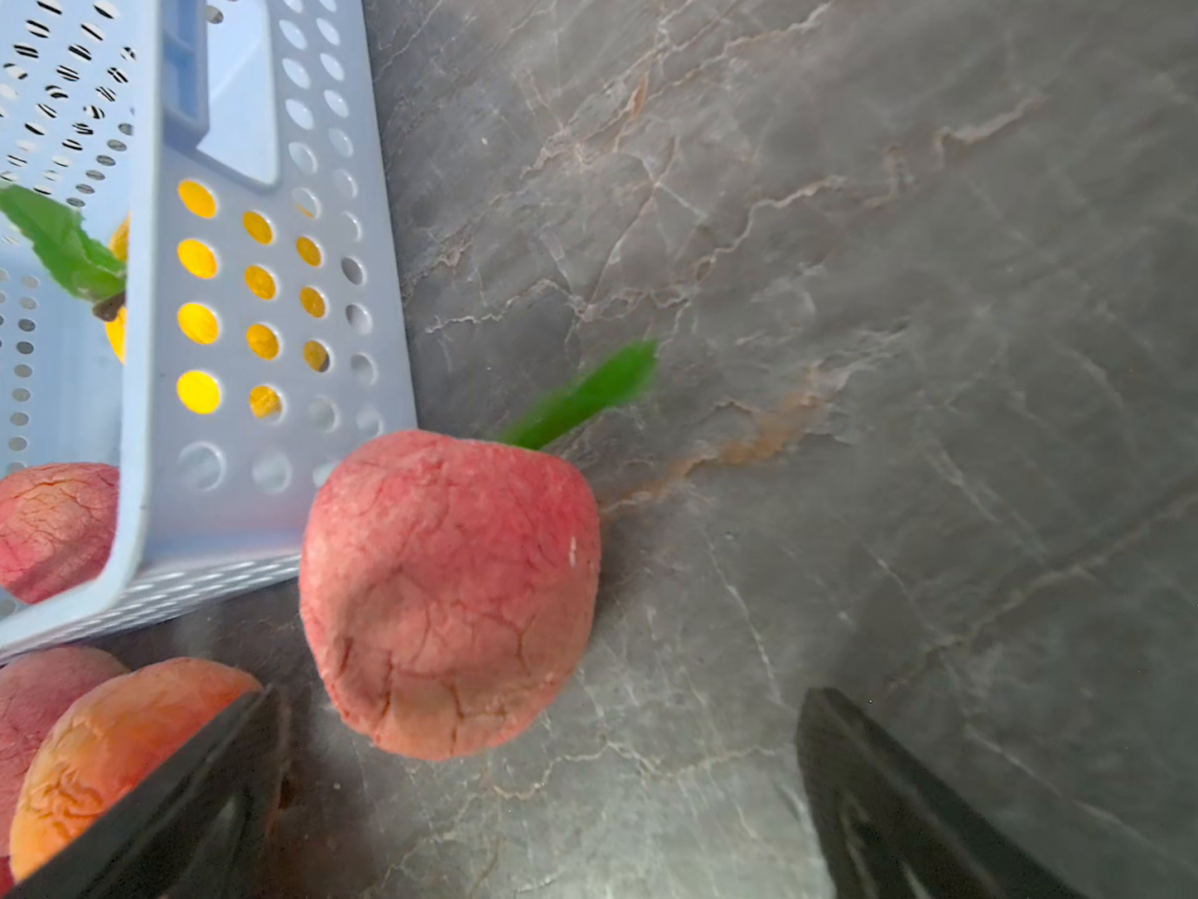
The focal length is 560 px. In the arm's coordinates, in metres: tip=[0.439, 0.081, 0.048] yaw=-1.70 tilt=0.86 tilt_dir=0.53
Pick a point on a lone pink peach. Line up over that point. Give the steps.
Lone pink peach: at (451, 595)
Spot straight below the gripper: (642, 666)
Gap right in the image ≈ -0.013 m
Gap up in the image ≈ 0.018 m
Image right, in the arm's axes = (cos(yaw), sin(yaw)) = (cos(-1.70), sin(-1.70)) = (-0.129, -0.992)
Image up, in the arm's axes = (-sin(yaw), cos(yaw)) = (0.992, -0.129)
Move = gap right * image right + gap up * image up = -0.013 * (-0.129, -0.992) + 0.018 * (0.992, -0.129) = (0.020, 0.011) m
New position = tip + move = (0.439, 0.081) + (0.020, 0.011) = (0.459, 0.092) m
Length of the move = sqrt(0.020^2 + 0.011^2) = 0.023 m
Lined up to begin with (within 0.02 m)? 0.023 >= 0.02, so no
